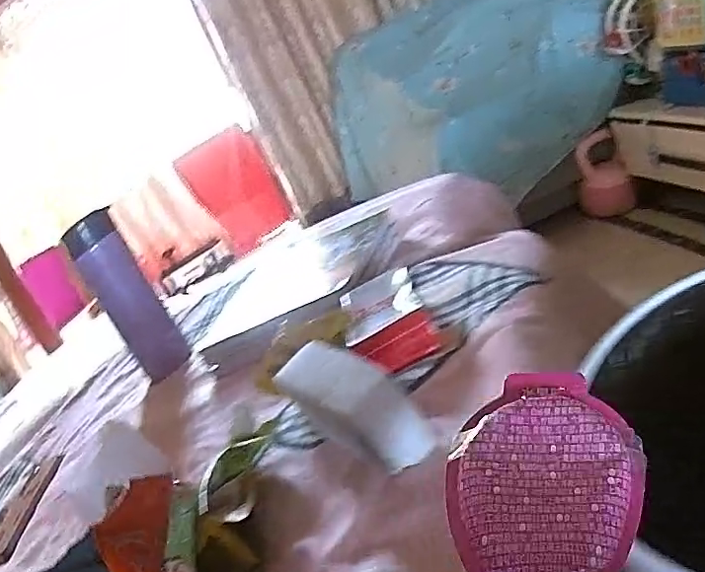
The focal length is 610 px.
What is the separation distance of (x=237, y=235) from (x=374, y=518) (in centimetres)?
376.2

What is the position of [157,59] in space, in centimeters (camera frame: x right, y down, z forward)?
(-119.3, -135.3, 326.8)

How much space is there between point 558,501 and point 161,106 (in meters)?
3.72

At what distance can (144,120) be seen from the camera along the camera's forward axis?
3.44 m

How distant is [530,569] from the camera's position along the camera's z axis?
10.0cm

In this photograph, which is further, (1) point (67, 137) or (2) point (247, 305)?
(1) point (67, 137)

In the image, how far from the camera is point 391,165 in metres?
2.10

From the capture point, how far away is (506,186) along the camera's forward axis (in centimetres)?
167.1

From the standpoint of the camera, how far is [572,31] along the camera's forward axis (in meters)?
1.58

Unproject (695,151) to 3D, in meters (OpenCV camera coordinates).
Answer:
(0.770, -0.365, 1.267)

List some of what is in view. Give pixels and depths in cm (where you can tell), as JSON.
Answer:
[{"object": "orange packet", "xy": [139, 558]}, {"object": "pink spoon-shaped wrapper", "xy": [545, 499], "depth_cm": 10.5}]

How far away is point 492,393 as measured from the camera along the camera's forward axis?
0.920 feet

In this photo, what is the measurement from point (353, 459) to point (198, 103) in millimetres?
3513

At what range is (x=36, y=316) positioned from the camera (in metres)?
2.68

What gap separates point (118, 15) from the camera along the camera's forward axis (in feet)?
10.13

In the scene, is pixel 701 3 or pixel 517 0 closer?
pixel 701 3

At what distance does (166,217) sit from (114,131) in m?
0.69

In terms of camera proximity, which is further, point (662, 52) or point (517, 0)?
point (517, 0)
